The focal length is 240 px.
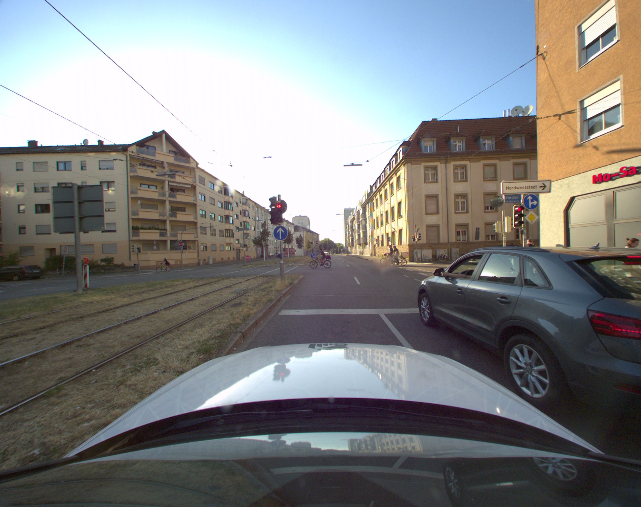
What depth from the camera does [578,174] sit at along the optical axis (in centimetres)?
912

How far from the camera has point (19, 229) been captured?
105ft

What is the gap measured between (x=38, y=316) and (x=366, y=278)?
38.7 ft

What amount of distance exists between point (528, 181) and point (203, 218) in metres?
42.0

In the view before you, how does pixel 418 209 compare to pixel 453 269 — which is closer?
pixel 453 269

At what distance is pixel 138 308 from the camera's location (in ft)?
22.6

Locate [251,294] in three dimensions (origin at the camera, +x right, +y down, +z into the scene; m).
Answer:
(-2.48, 1.43, 8.11)

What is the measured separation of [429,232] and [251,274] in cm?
2048

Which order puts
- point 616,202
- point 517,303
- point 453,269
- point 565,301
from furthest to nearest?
point 616,202 → point 453,269 → point 517,303 → point 565,301

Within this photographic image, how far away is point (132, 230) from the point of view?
3127 cm

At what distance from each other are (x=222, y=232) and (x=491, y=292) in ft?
163

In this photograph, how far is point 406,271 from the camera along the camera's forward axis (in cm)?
1614

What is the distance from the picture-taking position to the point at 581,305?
6.29ft

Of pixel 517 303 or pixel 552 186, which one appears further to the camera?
pixel 552 186

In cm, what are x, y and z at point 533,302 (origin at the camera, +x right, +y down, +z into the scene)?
(206, 49, 237)

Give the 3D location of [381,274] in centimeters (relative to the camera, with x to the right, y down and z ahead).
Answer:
(354, 137, 1507)

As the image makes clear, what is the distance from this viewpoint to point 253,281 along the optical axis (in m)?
12.6

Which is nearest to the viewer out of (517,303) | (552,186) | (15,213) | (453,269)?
(517,303)

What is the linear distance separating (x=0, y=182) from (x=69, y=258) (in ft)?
52.1

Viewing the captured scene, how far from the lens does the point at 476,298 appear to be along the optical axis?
320 centimetres

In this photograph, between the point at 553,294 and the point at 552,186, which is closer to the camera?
the point at 553,294

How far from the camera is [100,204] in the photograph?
9.57 m

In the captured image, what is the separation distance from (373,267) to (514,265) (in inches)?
706
